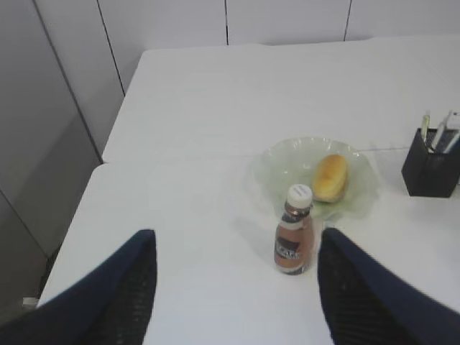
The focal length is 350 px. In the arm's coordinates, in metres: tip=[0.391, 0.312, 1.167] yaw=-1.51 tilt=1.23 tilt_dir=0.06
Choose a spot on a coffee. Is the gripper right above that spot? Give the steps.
Coffee: at (295, 231)
Going straight down, the gripper lands: below the image
Offset right in the image ≈ 0.085 m
Offset up in the image ≈ 0.239 m
Image right, in the arm's axes = (cos(yaw), sin(yaw)) = (cos(-1.51), sin(-1.51)) = (0.061, -0.998)
Image up, in the arm's axes = (-sin(yaw), cos(yaw)) = (0.998, 0.061)
Move = offset right · image right + offset up · image up = 0.085 · (0.061, -0.998) + 0.239 · (0.998, 0.061) = (0.244, -0.070) m
Target = tip + move = (0.391, 0.312) + (0.244, -0.070) = (0.635, 0.242) m
Distance to move = √(0.244² + (-0.070)²) = 0.254 m
Lined up (within 0.02 m)? 0.254 ≥ 0.02, so no
